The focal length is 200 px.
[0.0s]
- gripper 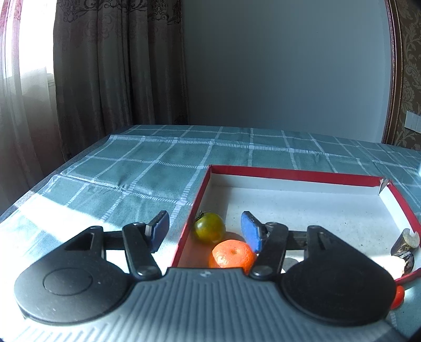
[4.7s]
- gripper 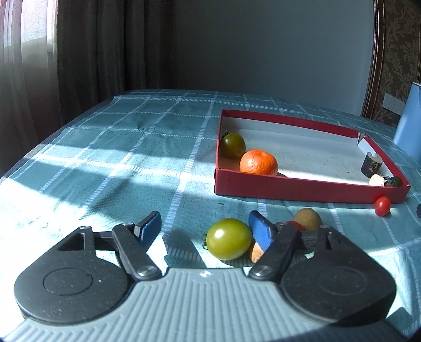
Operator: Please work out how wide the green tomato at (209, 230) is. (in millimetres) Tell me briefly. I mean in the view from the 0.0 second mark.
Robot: The width across the green tomato at (209, 230) works out to 32 millimeters.
